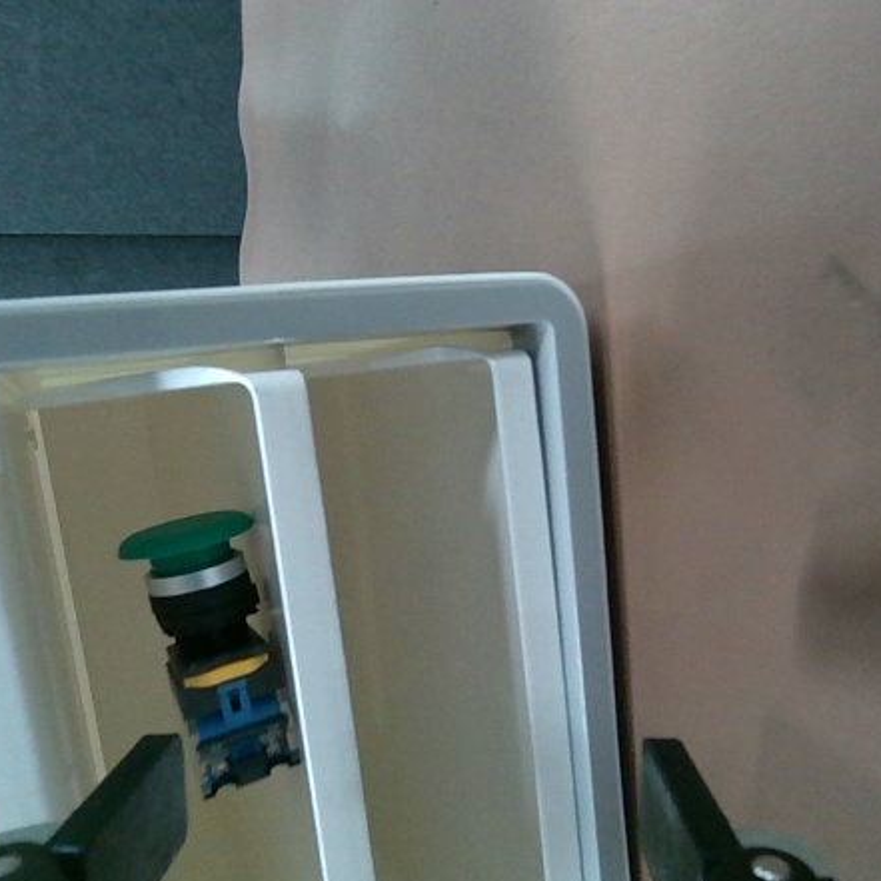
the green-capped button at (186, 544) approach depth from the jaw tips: 0.06 m
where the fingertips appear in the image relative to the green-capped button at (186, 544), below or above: below
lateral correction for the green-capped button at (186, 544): left
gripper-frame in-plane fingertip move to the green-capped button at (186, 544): left 0.07 m / up 0.04 m
